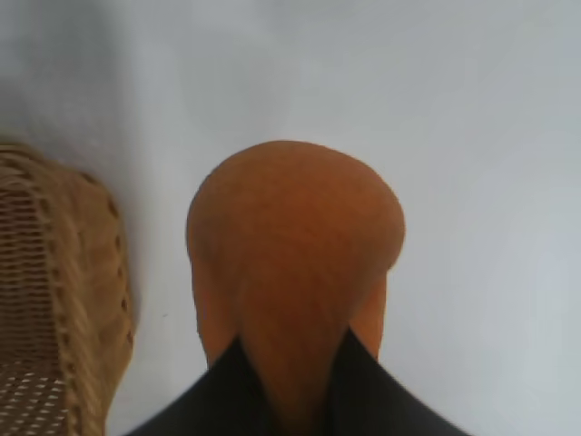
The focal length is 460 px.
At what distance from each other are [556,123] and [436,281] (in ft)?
0.36

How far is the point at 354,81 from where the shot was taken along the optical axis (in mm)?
270

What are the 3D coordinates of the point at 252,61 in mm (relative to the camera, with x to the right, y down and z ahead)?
(-24, -87, 276)

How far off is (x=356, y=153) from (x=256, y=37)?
0.294 feet

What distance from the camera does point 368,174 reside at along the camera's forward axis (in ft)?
0.90

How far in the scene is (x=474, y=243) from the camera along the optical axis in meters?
0.27

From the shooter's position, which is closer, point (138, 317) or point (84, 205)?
point (84, 205)

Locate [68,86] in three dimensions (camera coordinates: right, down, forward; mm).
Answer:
(-142, -76, 296)

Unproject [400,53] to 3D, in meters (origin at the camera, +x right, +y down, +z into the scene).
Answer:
(0.061, -0.088, 0.264)

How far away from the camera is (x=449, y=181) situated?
270mm

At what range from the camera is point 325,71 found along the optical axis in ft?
0.89

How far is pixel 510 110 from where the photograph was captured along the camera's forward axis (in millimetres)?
259

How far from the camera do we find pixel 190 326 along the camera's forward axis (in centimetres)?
30.8

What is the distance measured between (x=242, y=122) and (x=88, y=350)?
14.9 centimetres

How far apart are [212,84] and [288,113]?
0.161 ft

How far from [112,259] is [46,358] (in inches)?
4.11

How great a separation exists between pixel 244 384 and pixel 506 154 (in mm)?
232

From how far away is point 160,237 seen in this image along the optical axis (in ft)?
0.99

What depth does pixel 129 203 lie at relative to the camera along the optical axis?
0.30 meters
